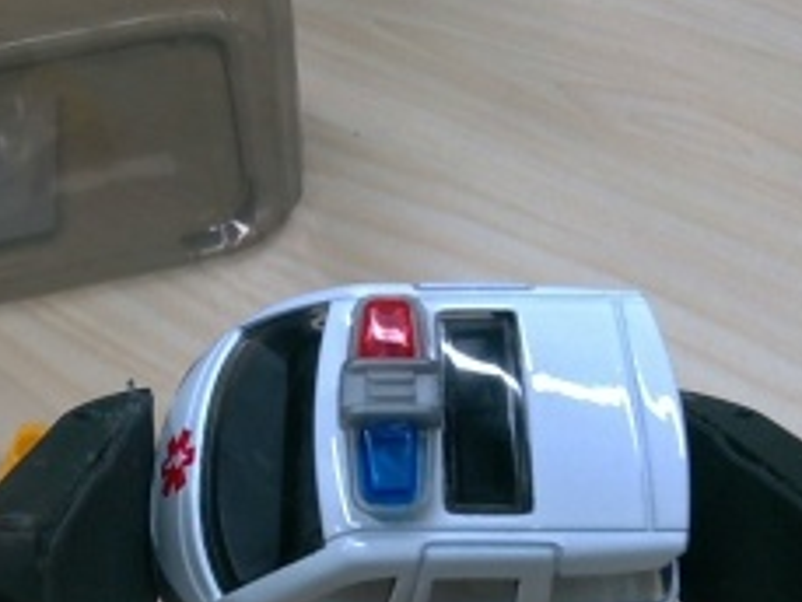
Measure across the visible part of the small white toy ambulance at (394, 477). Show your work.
Actual span ~ 5.7 cm
Edges: (155, 477), (688, 477)
Span in the image = 688 - 155 = 533 px
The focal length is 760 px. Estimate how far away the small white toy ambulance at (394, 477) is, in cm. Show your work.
Depth = focal length * actual span / span in the image = 760 * 5.7 / 533 = 8.1 cm
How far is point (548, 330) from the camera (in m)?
0.083
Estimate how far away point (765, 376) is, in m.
0.188
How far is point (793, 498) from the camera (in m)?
0.072
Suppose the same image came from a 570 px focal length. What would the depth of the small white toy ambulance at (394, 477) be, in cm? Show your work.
Depth = focal length * actual span / span in the image = 570 * 5.7 / 533 = 6.1 cm
